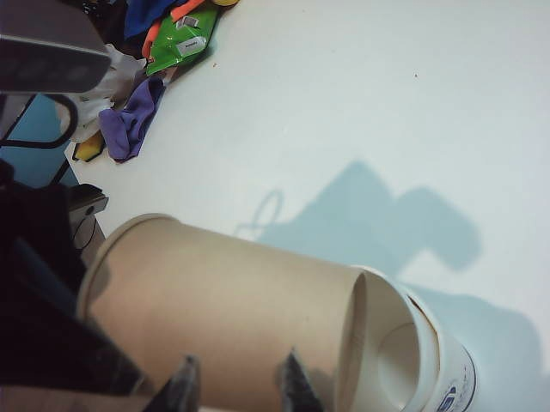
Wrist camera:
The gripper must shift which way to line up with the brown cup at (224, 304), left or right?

left

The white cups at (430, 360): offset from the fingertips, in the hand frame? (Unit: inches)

right: 2.8 inches, down: 2.3 inches, forward: 1.7 inches

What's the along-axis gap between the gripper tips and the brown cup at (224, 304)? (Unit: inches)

around 1.3 inches

